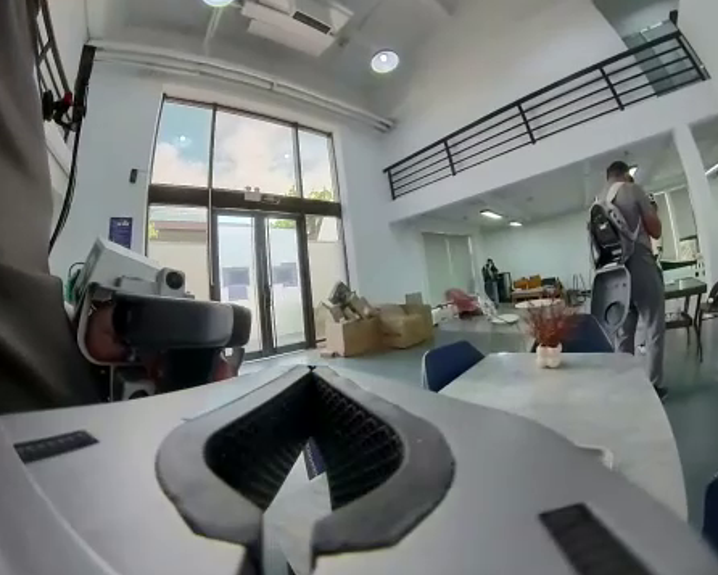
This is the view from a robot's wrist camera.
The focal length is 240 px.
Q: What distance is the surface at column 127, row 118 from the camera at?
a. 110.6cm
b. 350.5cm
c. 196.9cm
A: c
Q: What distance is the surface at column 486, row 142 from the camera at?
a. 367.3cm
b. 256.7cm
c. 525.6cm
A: a
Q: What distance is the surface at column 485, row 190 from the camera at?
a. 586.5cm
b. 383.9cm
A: b
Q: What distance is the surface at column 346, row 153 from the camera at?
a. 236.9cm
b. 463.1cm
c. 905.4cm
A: b
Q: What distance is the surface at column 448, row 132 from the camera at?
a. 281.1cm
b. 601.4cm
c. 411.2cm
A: c
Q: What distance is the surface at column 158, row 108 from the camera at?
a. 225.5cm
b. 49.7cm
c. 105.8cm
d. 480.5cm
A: a
